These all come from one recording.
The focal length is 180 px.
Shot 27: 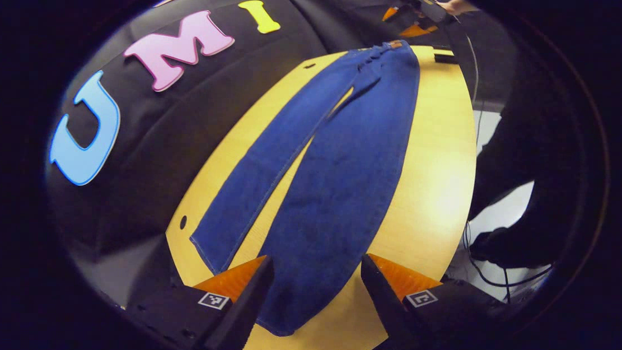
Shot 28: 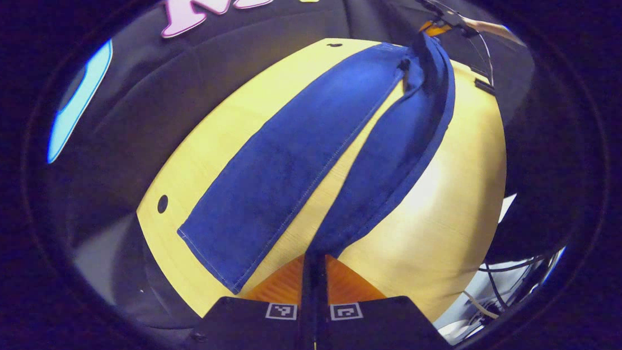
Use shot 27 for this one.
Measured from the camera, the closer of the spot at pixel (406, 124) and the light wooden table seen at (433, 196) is the light wooden table seen at (433, 196).
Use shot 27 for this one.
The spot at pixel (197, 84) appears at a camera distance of 41 centimetres.
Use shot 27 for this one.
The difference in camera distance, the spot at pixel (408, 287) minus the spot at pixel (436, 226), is -8 centimetres.
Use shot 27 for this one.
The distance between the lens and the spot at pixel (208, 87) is 45 centimetres.
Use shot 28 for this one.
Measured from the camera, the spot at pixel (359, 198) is 24 centimetres away.
